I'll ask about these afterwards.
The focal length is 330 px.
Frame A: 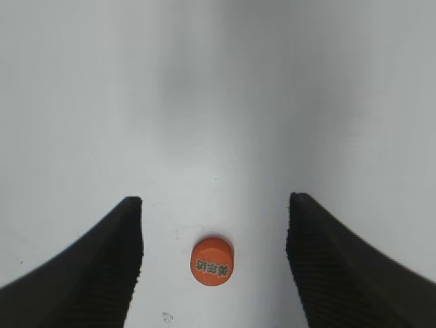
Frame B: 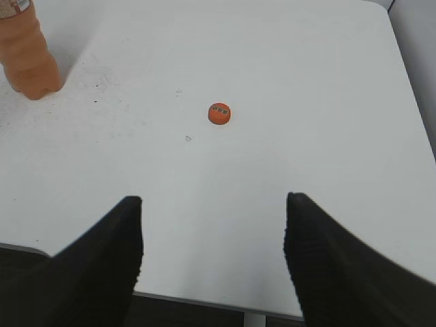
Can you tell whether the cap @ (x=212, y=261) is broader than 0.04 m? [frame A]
no
